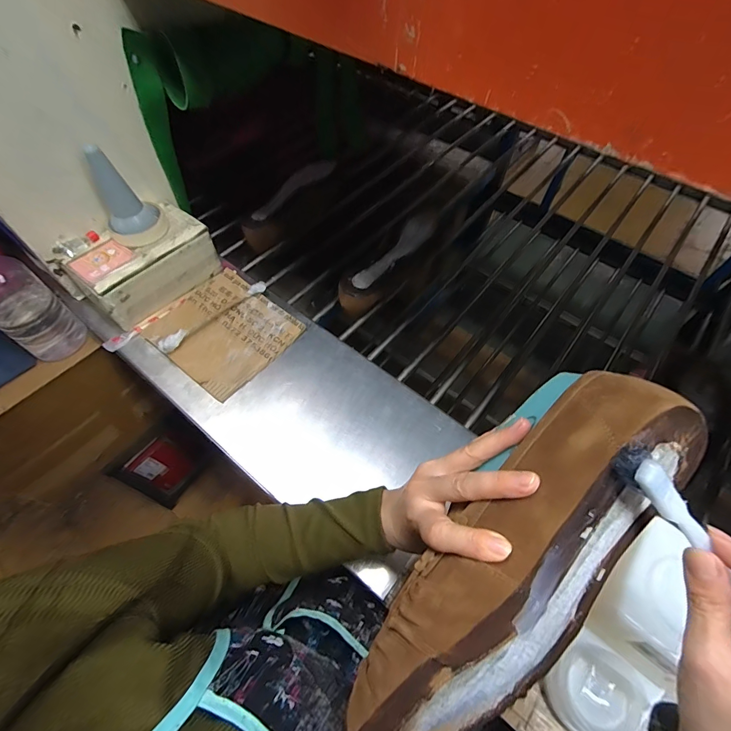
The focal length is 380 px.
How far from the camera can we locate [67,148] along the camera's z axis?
54.8 cm

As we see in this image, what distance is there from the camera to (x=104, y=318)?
0.707 meters

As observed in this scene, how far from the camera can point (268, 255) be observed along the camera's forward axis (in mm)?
787

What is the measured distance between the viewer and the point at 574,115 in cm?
23.9

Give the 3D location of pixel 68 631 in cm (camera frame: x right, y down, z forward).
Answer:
(-13.2, 11.8, 16.8)

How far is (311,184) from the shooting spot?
2.725 ft

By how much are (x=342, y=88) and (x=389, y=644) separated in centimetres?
103.5

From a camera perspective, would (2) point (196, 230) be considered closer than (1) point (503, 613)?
No

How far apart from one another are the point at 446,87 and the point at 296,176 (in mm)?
616

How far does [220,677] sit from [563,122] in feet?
1.289

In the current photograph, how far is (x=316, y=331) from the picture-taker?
62.1cm

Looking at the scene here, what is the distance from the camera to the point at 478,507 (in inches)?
9.57

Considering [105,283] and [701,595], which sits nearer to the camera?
[701,595]

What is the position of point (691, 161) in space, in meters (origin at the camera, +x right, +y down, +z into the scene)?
(0.185, -0.116, 0.216)

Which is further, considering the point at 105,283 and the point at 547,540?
the point at 105,283

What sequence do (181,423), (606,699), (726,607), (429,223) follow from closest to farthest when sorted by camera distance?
(726,607) → (606,699) → (429,223) → (181,423)

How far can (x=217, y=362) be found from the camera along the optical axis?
0.574 m

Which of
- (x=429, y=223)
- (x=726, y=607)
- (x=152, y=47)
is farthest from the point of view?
(x=429, y=223)

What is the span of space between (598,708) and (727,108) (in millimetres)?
478

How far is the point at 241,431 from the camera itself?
0.521m

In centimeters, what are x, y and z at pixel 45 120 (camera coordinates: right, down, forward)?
(-42.6, -32.6, 50.5)

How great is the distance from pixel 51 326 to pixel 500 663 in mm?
799

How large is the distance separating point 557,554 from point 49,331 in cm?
80.8
